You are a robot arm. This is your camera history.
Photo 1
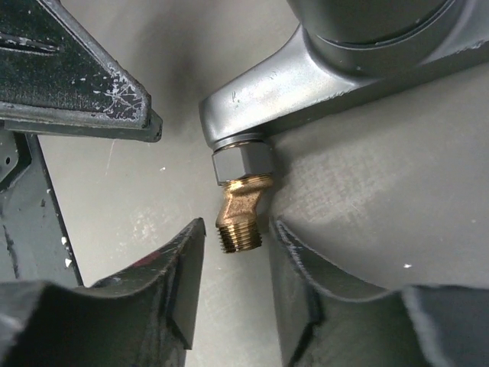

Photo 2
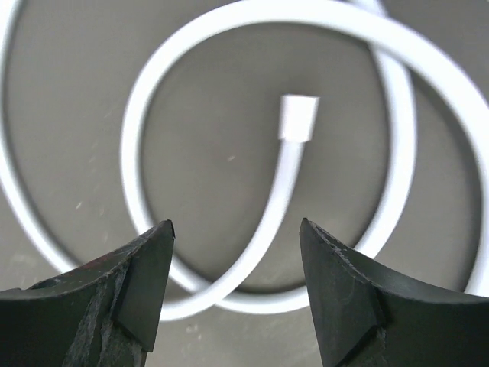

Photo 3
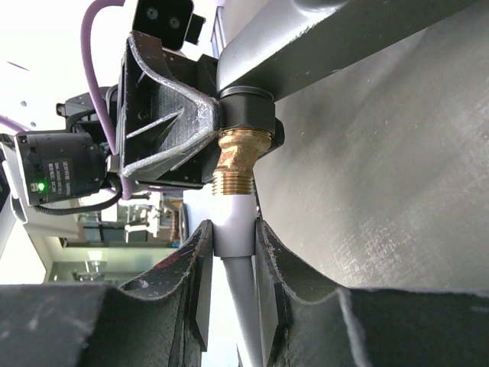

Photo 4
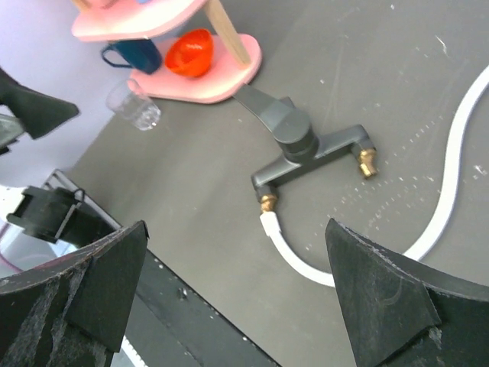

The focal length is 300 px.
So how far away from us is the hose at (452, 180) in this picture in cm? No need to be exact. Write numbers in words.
thirty-four centimetres

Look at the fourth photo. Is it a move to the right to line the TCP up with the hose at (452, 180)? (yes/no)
yes

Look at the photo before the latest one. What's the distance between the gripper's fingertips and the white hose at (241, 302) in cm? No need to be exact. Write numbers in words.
four centimetres

